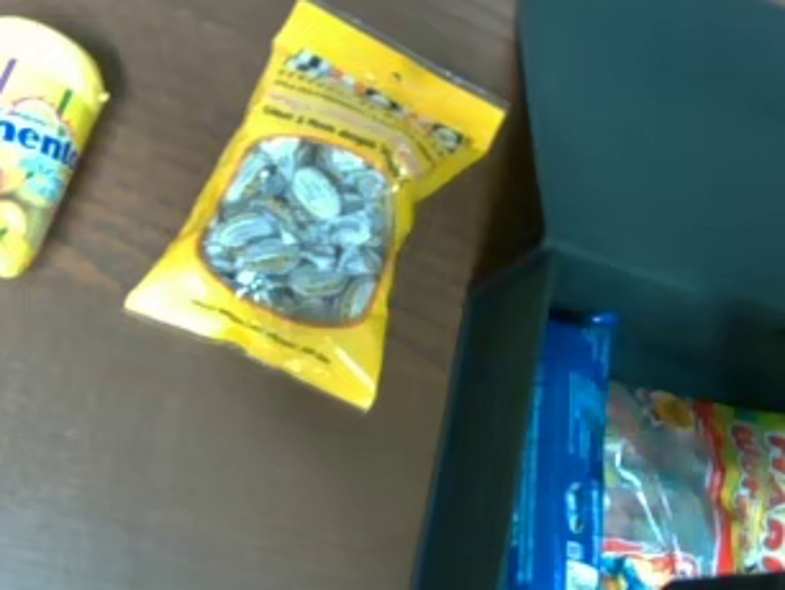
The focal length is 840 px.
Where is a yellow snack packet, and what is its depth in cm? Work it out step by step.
Location: (368, 126)
Edge pixels: (247, 353), (399, 50)
Apparent size = √((399 − 247)² + (353 − 50)²) = 339 px
Real size ≈ 15.8 cm
Depth = focal length × real size / apparent size = 840 × 15.8 / 339 = 39.2 cm
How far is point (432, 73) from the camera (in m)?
0.38
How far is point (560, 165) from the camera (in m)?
0.38
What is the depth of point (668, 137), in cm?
42.3
